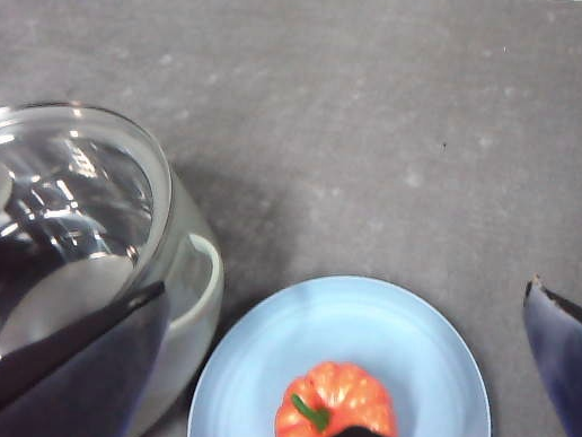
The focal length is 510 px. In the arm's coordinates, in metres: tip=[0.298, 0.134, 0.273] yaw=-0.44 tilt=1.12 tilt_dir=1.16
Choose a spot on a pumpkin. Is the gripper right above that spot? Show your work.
Pumpkin: at (336, 409)
Spot straight below the gripper: below the image
Offset right in the image ≈ -0.017 m
Offset up in the image ≈ 0.043 m
Image right, in the arm's axes = (cos(yaw), sin(yaw)) = (cos(-0.44), sin(-0.44)) = (0.905, -0.426)
Image up, in the arm's axes = (-sin(yaw), cos(yaw)) = (0.426, 0.905)
Move = offset right · image right + offset up · image up = -0.017 · (0.905, -0.426) + 0.043 · (0.426, 0.905) = (0.003, 0.046) m
Target = tip + move = (0.298, 0.134) + (0.003, 0.046) = (0.301, 0.180) m
Length of the move = √(0.003² + 0.046²) = 0.046 m
Lined up (within 0.02 m)? 0.046 ≥ 0.02, so no
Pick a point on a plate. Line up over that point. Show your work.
Plate: at (431, 358)
Spot straight below the gripper: below the image
Offset right in the image ≈ 0.049 m
Offset up in the image ≈ 0.095 m
Image right, in the arm's axes = (cos(yaw), sin(yaw)) = (cos(-0.44), sin(-0.44)) = (0.905, -0.426)
Image up, in the arm's axes = (-sin(yaw), cos(yaw)) = (0.426, 0.905)
Move = offset right · image right + offset up · image up = 0.049 · (0.905, -0.426) + 0.095 · (0.426, 0.905) = (0.085, 0.065) m
Target = tip + move = (0.298, 0.134) + (0.085, 0.065) = (0.383, 0.199) m
Length of the move = √(0.085² + 0.065²) = 0.107 m
Lined up already (within 0.02 m)? 0.107 ≥ 0.02, so no
